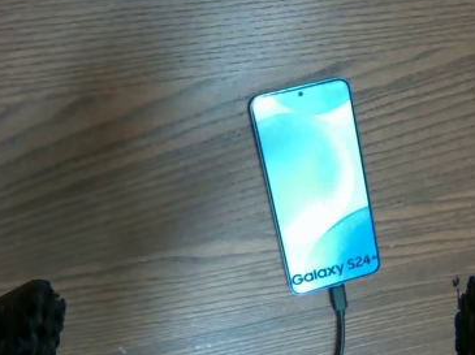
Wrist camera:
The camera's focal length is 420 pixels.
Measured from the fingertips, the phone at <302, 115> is 0.221 metres away.
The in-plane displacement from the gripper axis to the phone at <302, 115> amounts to 0.028 metres to the right and 0.036 metres down.
